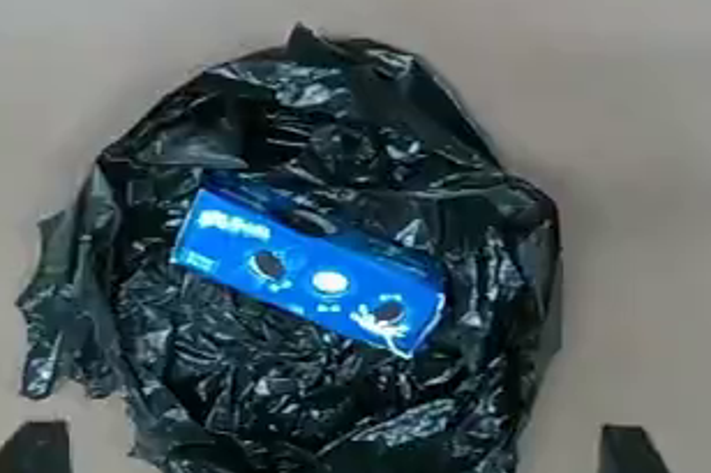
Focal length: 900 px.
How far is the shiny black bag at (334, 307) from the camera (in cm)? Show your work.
True size ≈ 34.4 cm
Edges: (112, 146), (519, 442)
Apparent size = √((519 − 112)² + (442 − 146)²) = 503 px
Distance = focal length × true size ÷ apparent size = 900 × 34.4 ÷ 503 = 61.6 cm
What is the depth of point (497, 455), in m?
0.623
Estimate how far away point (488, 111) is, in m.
0.632
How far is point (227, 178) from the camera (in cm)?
58.9
